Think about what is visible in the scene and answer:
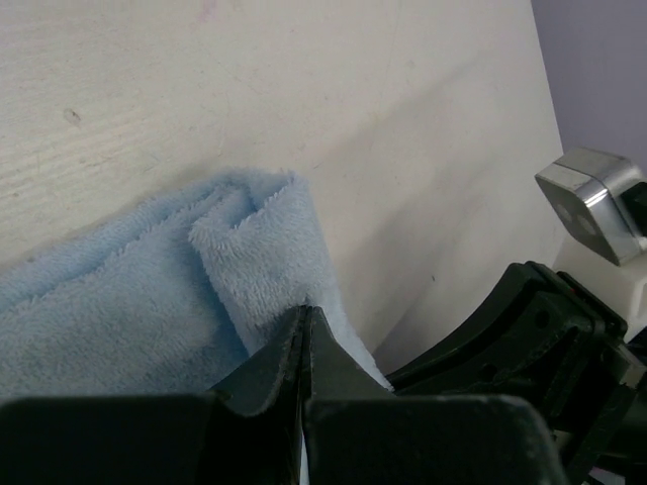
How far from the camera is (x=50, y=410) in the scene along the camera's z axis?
1.28 inches

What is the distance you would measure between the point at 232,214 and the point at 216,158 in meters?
0.042

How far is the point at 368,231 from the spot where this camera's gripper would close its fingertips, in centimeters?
8.9

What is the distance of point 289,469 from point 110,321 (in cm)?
8.2

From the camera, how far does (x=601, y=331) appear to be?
0.156 meters

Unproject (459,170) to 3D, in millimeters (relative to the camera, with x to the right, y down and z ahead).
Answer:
(96, -56, 291)

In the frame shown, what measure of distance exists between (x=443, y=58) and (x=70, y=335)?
0.279 metres

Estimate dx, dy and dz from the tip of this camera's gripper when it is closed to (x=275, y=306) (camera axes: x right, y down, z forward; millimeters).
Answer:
(-10, -4, -18)

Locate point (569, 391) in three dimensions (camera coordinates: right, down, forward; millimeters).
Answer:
(100, 61, 162)

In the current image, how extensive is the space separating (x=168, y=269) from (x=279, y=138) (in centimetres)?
8.6

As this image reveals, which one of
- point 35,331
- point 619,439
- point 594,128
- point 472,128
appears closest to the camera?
point 35,331

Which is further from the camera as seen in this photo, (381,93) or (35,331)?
(381,93)

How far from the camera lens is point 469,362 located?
186 millimetres

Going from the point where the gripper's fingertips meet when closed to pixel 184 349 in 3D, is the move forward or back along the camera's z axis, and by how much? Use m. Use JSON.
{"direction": "back", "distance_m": 0.019}

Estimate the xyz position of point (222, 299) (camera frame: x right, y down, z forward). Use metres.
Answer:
(-0.035, 0.018, 0.129)

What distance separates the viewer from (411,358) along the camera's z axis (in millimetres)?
250

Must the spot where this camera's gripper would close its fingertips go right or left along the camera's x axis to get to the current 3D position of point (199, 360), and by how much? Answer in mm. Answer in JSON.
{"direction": "left", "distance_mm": 36}

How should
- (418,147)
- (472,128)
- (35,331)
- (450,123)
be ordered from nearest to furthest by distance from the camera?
(35,331) < (418,147) < (450,123) < (472,128)

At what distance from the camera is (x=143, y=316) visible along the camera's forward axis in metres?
0.122

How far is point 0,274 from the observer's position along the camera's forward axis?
117 millimetres

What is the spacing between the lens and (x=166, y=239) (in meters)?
0.131

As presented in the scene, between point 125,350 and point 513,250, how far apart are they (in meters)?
0.324

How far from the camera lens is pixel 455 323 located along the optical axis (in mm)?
285

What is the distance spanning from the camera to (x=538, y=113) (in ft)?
1.291

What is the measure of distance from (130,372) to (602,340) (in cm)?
17.5

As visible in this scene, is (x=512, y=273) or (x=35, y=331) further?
(x=512, y=273)
